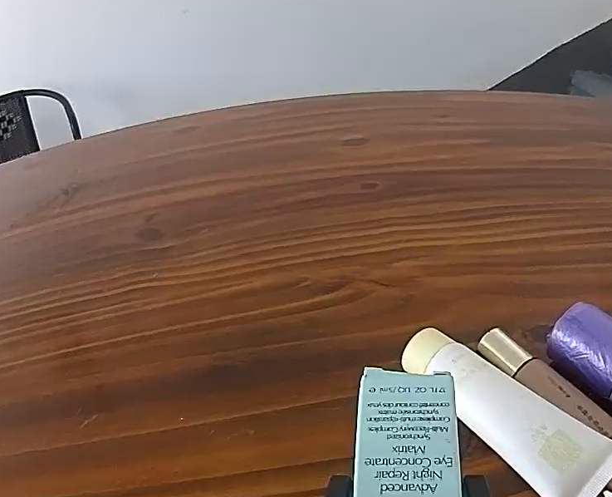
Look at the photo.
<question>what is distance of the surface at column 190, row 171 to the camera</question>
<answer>It's about 47.3 cm away.</answer>
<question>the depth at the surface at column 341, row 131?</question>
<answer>Looks like 53.0 cm.</answer>
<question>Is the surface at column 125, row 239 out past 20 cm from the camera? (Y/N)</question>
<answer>Y</answer>
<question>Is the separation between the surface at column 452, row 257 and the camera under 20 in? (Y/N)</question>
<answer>Y</answer>
